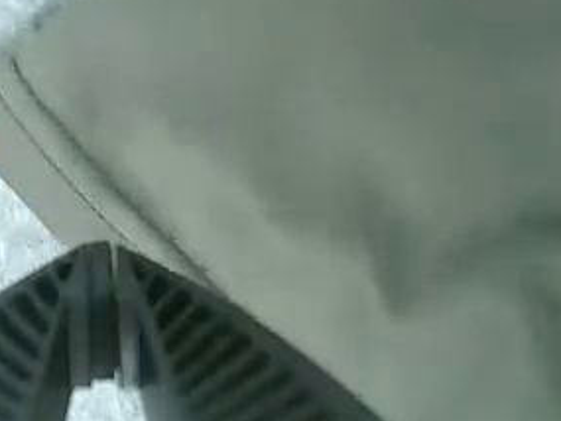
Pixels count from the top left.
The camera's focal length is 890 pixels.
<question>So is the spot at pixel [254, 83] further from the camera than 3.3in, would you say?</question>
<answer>Yes</answer>
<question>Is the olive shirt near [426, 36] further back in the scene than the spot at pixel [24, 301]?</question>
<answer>Yes</answer>
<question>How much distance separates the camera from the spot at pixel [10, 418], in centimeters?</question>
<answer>Approximately 9.6cm.</answer>
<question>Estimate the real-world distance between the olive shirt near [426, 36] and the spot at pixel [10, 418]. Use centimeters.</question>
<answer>Around 13.5cm, point to point.</answer>
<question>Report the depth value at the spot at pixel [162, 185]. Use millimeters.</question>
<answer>The depth is 214mm.</answer>
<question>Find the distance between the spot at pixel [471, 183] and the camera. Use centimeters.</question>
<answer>It's about 21.0cm away.</answer>
